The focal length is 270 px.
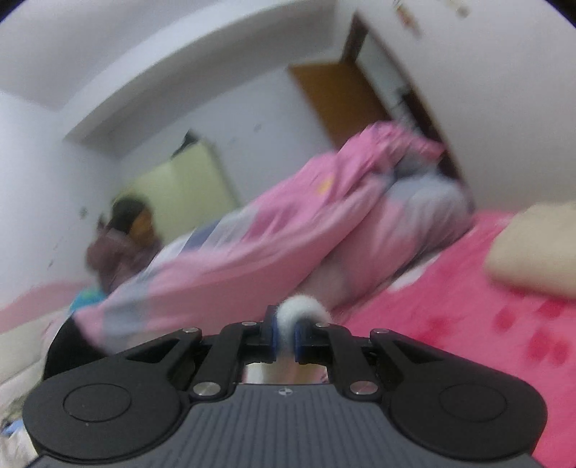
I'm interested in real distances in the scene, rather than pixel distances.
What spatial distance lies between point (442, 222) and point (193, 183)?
197.3cm

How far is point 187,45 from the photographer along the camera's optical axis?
1605 mm

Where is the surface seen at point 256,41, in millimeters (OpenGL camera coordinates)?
(-316, 2159, -2214)

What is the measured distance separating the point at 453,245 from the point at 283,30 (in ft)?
8.96

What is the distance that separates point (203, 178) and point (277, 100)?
1085mm

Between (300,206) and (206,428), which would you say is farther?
(300,206)

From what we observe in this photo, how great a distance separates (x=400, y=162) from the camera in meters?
0.73

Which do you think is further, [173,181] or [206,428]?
[173,181]

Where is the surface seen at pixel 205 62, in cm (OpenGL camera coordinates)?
(-83.2, 188.0, -216.8)

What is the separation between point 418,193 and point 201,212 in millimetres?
1836

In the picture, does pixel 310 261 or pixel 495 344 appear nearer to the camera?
pixel 495 344

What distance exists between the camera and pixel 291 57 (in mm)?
2260

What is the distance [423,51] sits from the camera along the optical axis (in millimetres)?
1145

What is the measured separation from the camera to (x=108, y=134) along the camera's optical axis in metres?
2.42

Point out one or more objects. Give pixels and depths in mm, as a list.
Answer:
- pink floral bedsheet (449, 324): 333 mm

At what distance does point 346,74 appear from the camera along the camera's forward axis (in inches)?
85.59

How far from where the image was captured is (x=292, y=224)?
529mm

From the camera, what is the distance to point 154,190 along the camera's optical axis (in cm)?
207.9
